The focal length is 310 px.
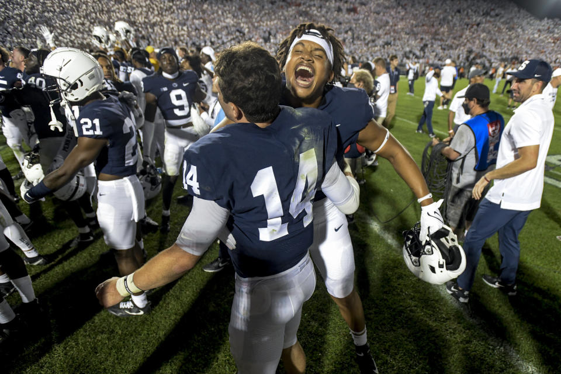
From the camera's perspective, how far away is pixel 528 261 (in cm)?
376

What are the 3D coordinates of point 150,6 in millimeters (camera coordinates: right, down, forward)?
(-10995, -15294, 26297)

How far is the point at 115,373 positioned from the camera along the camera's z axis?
244 centimetres

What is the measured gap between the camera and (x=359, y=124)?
2016 millimetres

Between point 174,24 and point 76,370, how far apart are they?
102 feet

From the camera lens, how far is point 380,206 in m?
5.04

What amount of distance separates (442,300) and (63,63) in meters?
3.97

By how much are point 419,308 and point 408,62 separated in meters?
20.4

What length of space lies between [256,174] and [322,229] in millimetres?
1073

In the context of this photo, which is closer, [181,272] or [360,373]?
[181,272]

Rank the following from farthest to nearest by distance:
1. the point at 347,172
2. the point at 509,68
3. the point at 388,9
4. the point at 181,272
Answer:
the point at 388,9 → the point at 509,68 → the point at 347,172 → the point at 181,272

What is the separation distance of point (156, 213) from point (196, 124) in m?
1.50

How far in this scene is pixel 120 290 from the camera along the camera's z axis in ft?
4.49

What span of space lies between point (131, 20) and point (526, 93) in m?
27.6

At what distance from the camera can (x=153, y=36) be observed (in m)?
25.8

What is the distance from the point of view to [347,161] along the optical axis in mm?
4848

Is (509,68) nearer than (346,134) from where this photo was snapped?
No

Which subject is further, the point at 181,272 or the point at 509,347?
the point at 509,347

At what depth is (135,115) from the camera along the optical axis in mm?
3938

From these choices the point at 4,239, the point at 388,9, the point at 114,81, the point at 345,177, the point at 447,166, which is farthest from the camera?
the point at 388,9

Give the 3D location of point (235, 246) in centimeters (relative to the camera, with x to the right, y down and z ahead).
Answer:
(-21, 28, 149)

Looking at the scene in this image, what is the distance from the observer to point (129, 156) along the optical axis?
2.69 metres

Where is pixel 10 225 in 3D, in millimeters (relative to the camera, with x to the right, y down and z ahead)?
(-2510, 356, 2895)
